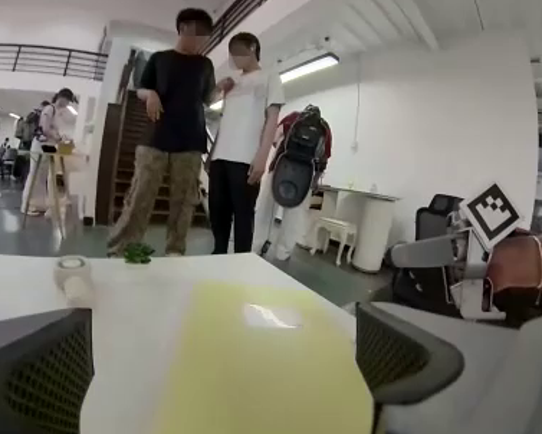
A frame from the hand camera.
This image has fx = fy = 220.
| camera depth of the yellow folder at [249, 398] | 0.2m. |
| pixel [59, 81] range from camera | 3.3m. |
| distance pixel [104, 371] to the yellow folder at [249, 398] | 0.2m. |
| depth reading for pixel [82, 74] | 3.8m. |
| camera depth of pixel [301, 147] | 1.7m. |
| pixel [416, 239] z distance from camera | 1.7m. |
